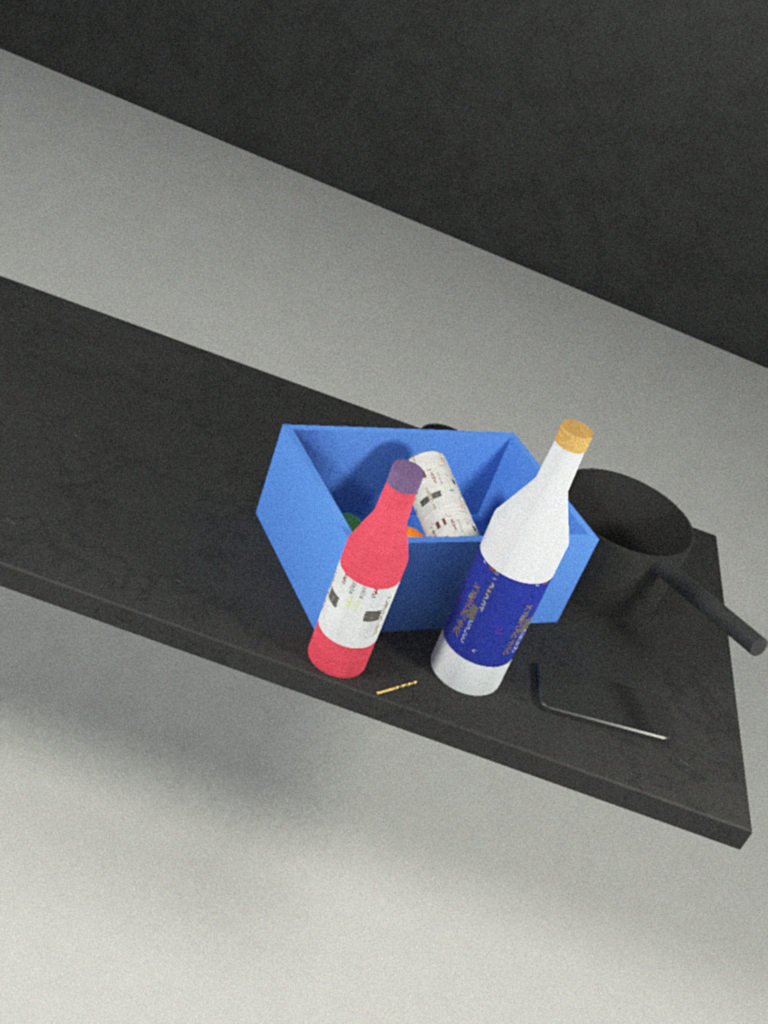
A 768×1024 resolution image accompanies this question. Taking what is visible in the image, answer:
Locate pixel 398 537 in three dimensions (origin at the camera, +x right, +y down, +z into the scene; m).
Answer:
(0.013, 0.023, 1.101)

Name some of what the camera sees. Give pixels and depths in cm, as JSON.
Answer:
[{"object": "bottle", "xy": [510, 572], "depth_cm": 113.3}]

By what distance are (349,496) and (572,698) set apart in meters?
0.343

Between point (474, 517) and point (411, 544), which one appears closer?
point (411, 544)

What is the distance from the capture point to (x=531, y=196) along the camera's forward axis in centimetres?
436.7

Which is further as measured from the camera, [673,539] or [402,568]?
[673,539]

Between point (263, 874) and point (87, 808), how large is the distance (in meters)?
0.302

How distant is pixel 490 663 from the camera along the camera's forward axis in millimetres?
1195

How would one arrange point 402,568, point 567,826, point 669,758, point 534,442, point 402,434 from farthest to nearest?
1. point 534,442
2. point 567,826
3. point 402,434
4. point 669,758
5. point 402,568

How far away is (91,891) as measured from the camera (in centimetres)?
182.5

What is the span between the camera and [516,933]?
2005mm

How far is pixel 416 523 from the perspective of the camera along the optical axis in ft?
4.701

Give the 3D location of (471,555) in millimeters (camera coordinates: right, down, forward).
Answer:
(89, 44, 1235)

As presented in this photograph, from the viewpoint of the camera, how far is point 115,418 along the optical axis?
1.423 meters

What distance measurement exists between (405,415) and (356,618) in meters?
2.204

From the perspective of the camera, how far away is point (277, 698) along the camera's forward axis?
2.278 metres

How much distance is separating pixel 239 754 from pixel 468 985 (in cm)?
55.4

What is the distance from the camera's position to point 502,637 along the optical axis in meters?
1.176
